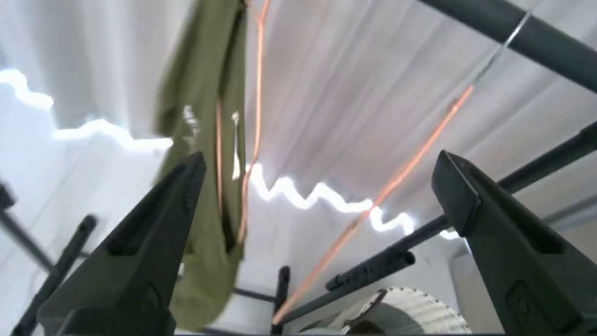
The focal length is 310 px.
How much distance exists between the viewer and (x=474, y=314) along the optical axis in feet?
4.46

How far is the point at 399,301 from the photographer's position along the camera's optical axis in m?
0.88

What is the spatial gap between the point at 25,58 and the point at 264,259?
3.625ft

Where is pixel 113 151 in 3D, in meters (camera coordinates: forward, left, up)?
(1.181, 0.723, 0.063)

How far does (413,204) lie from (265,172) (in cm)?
71.1

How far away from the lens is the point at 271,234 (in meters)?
1.24

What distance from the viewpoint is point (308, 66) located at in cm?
94.9

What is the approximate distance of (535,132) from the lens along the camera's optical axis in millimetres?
1019

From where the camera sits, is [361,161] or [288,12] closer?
[288,12]

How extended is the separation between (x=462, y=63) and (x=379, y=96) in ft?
0.81

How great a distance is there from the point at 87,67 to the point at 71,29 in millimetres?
137

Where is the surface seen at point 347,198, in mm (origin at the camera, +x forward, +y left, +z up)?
(1466, -233, -145)

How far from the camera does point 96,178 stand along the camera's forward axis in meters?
1.11

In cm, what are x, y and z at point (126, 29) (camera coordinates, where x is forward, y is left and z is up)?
(92.3, 52.6, 42.1)

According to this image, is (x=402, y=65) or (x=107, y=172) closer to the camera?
(x=402, y=65)

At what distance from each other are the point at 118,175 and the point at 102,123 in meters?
0.25

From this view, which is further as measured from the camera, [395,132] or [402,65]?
[395,132]

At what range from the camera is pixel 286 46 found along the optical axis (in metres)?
0.91

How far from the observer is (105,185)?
3.629 feet

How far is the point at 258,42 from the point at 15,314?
102.5 centimetres

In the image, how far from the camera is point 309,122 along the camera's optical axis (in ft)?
3.68
